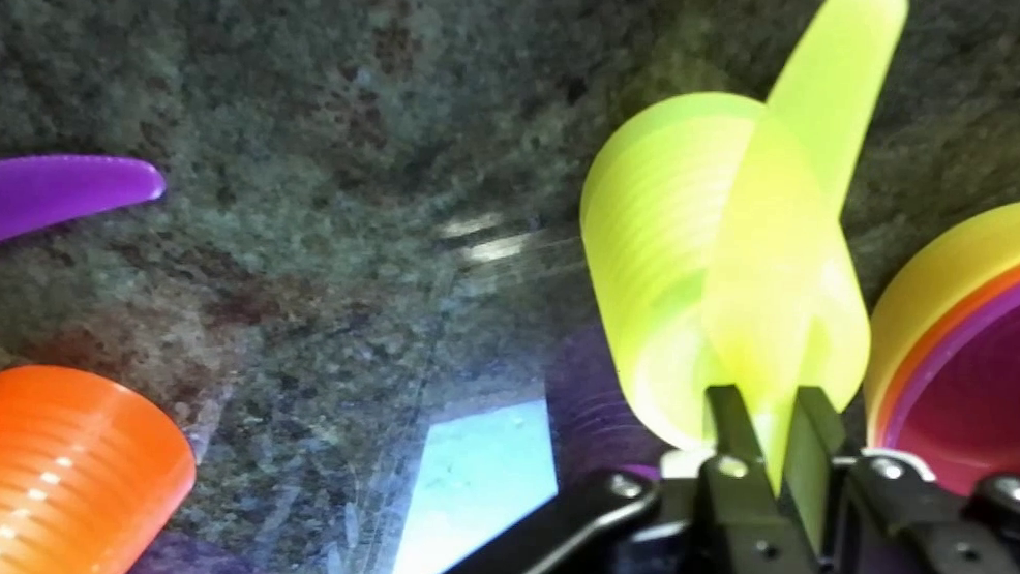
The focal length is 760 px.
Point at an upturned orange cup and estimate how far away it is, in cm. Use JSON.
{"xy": [69, 475], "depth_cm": 23.9}
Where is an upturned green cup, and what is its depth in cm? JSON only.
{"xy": [649, 232], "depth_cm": 18.3}
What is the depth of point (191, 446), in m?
0.282
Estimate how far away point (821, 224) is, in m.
0.142
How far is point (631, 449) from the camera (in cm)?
29.3
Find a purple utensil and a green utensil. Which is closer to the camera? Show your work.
Purple utensil: pixel (56, 194), depth ≈ 22.2 cm
Green utensil: pixel (784, 222), depth ≈ 14.7 cm
Comparison: 14.7 < 22.2
Closer: green utensil
